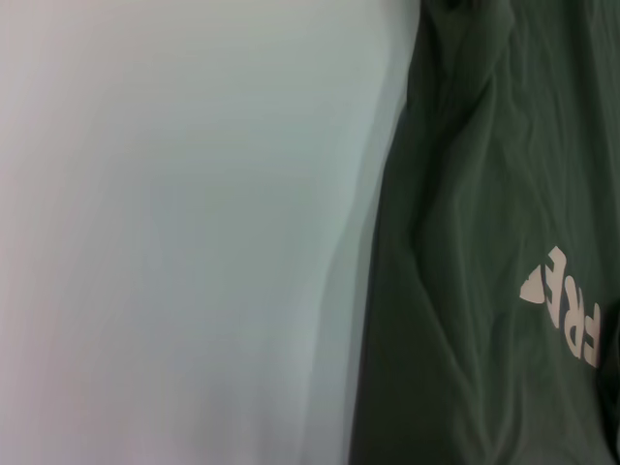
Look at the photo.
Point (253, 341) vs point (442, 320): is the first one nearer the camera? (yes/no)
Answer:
yes
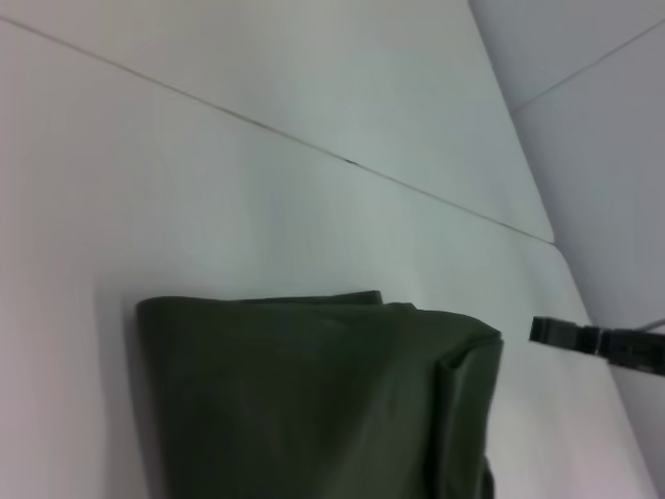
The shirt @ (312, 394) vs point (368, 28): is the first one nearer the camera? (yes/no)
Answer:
yes
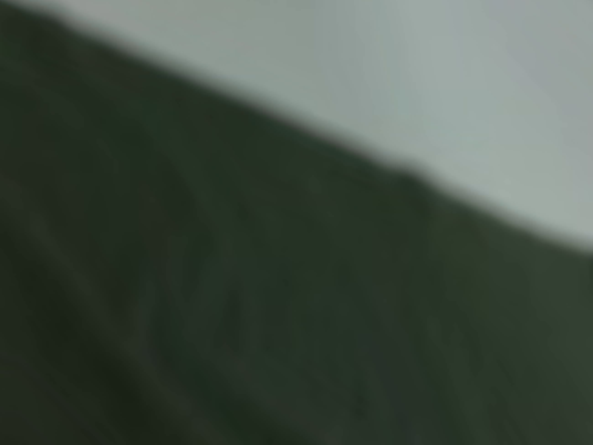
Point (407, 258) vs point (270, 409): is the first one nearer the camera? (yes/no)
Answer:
no
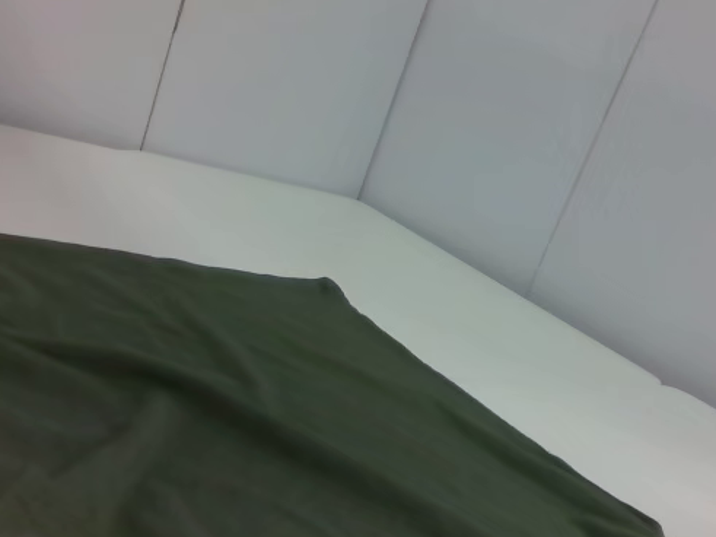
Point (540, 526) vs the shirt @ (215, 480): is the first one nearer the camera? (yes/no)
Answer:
no
